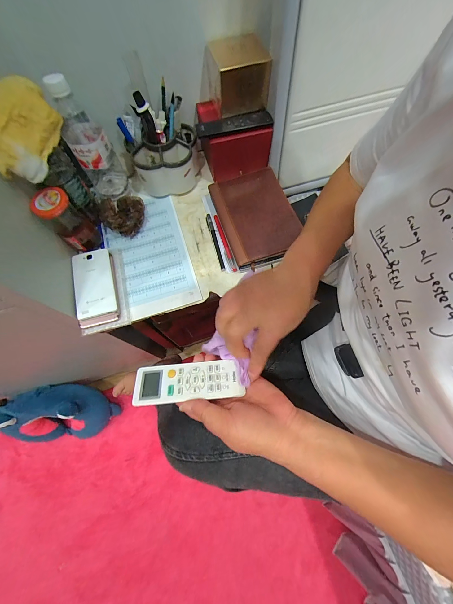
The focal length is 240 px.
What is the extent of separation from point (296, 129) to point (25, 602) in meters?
1.574

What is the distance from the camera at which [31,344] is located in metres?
0.722

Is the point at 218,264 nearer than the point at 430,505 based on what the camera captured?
No

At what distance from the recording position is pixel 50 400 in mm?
735

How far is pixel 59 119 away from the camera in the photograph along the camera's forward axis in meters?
0.353

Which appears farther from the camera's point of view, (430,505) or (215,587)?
(215,587)

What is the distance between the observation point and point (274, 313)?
25.8 cm

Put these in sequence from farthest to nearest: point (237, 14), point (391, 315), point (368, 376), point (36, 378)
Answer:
point (36, 378) → point (237, 14) → point (368, 376) → point (391, 315)

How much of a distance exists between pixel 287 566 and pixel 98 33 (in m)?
1.365

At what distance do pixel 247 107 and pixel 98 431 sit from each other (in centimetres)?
110.6

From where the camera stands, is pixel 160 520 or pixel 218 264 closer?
pixel 218 264

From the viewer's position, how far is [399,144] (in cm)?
20.4

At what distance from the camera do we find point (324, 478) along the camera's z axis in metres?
0.225

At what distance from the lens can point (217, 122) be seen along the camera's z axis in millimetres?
464

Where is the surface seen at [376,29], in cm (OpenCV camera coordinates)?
(26.5, -48.2, 41.7)

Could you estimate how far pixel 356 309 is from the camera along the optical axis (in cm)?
26.8

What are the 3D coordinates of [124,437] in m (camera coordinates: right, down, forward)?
(-0.386, 0.513, 0.892)

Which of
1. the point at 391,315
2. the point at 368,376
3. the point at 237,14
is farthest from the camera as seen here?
the point at 237,14

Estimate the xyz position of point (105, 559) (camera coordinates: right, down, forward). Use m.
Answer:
(-0.403, 0.858, 0.784)

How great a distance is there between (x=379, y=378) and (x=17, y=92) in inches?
22.12

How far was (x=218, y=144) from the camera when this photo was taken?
1.553ft

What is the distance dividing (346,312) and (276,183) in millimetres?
352

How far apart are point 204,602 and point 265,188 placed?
123.0cm
